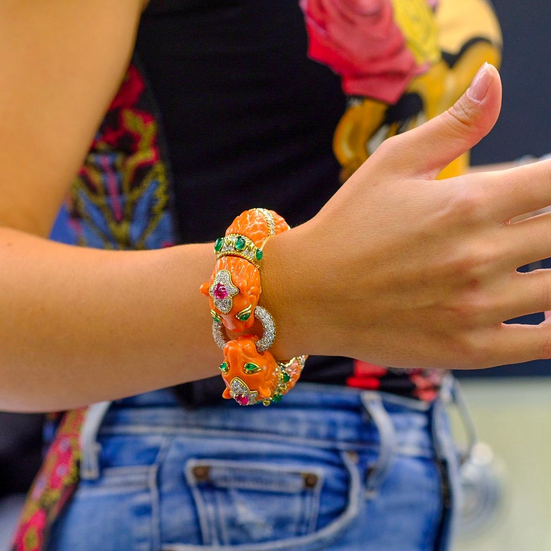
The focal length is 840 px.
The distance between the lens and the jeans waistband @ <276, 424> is 18.7 in.
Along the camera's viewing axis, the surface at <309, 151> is 18.6 in out.
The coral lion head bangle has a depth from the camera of 13.8 in.
